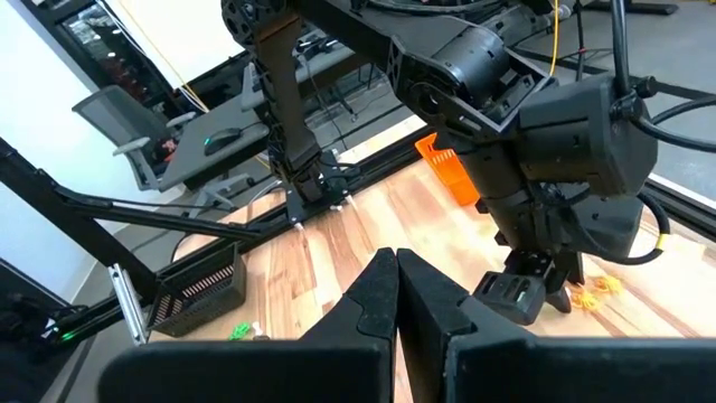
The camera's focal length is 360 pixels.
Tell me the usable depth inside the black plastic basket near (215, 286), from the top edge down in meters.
0.039 m

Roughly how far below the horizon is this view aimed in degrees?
33°

